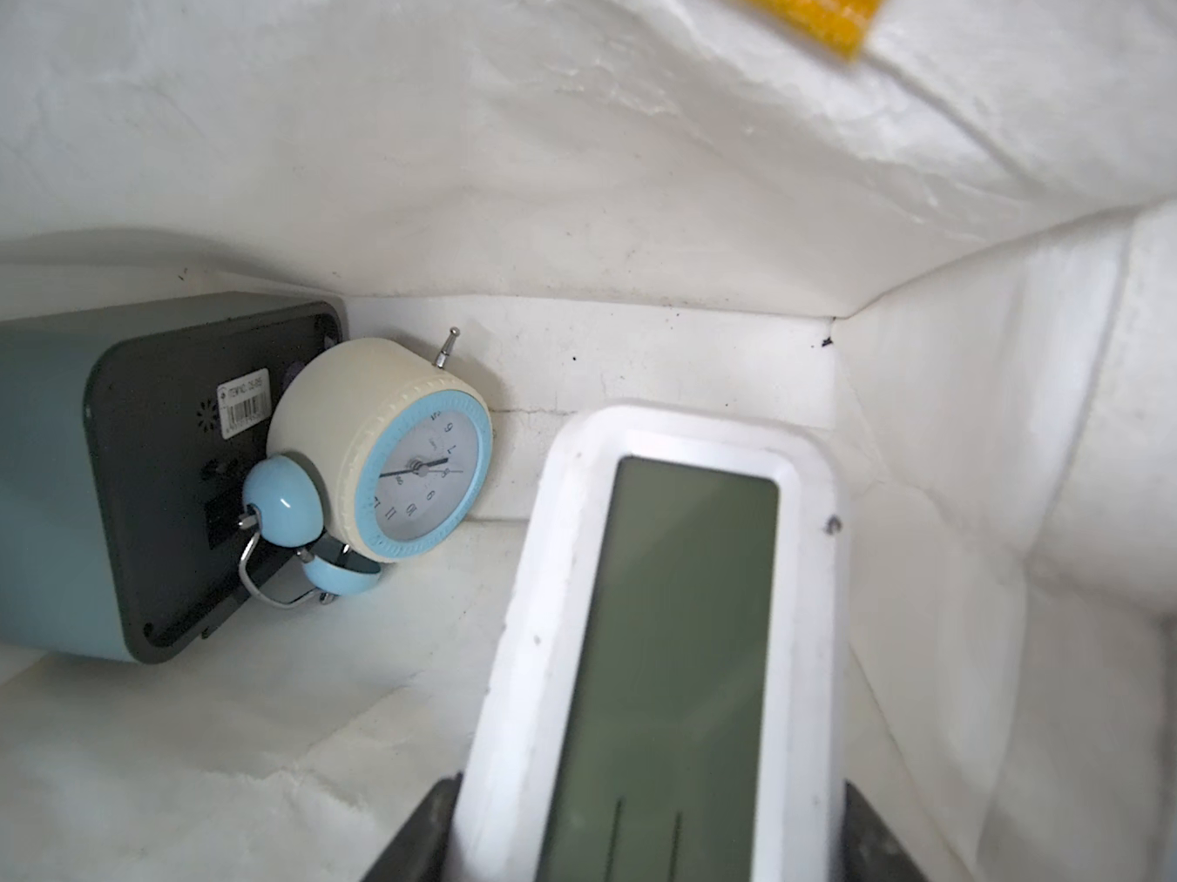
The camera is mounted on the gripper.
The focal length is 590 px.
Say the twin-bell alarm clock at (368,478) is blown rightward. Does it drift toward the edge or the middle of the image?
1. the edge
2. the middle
2

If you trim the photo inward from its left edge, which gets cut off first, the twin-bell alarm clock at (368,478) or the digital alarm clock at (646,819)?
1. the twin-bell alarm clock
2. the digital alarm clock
1

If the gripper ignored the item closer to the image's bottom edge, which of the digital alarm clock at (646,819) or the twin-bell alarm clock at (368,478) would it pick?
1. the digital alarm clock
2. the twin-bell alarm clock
2

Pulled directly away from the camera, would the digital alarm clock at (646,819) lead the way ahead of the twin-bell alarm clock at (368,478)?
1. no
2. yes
1

